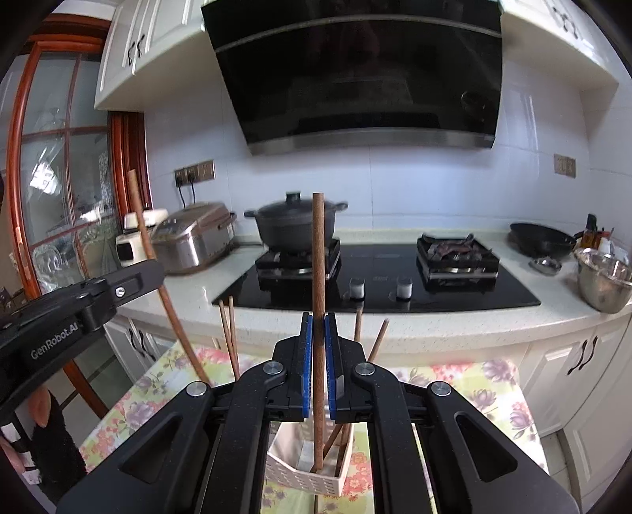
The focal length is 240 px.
> Need the farther of the surface at 462,245 and the floral tablecloth located at 474,388 from the camera.
The surface at 462,245.
> depth of the surface at 369,98
No need to be exact.
63 cm.
> What distance is the surface at 435,84 from the camera at? No need to be exact.
54 cm.
